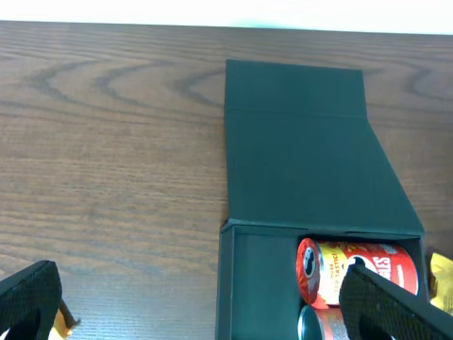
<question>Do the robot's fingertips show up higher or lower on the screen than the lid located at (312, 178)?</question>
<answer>lower</answer>
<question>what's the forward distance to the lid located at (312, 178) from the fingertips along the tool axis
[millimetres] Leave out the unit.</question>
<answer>234</answer>
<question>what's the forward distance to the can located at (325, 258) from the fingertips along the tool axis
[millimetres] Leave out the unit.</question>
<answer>168</answer>
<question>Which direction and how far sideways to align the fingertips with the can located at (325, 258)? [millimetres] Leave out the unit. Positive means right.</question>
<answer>129</answer>
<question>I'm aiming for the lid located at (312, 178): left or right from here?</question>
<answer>right</answer>
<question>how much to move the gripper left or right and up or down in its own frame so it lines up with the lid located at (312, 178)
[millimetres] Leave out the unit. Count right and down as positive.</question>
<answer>[128, 87]</answer>
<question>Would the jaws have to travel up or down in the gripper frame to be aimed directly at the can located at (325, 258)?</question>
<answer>down</answer>
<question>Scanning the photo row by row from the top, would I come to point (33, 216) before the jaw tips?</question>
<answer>yes</answer>
